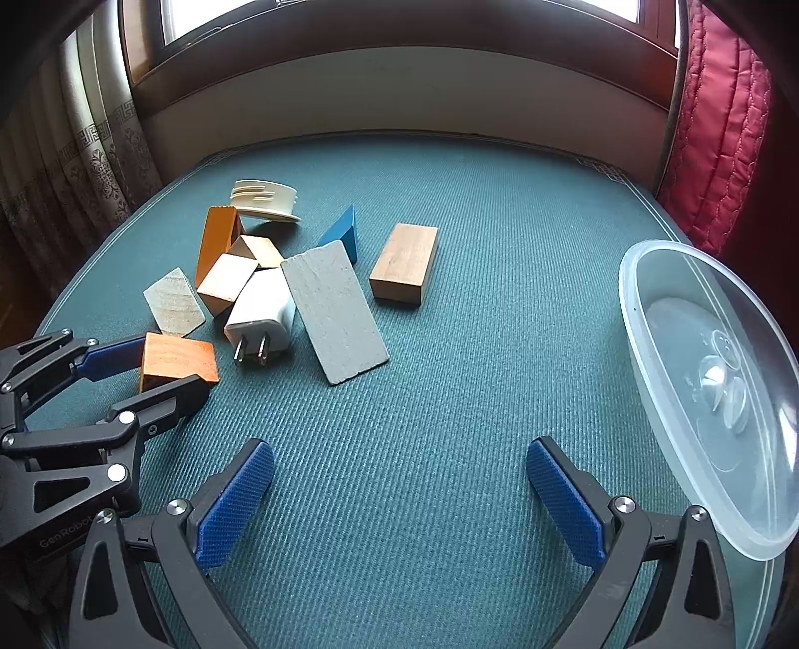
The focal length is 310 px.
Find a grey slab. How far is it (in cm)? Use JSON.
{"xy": [345, 336], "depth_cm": 13.4}
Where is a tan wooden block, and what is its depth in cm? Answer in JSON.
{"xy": [400, 273], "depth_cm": 15.6}
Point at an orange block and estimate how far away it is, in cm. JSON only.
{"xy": [223, 224], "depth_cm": 16.7}
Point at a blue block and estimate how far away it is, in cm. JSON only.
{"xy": [342, 230], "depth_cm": 17.1}
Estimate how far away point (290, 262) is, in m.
0.124
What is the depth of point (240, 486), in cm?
8.3
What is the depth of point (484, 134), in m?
0.381
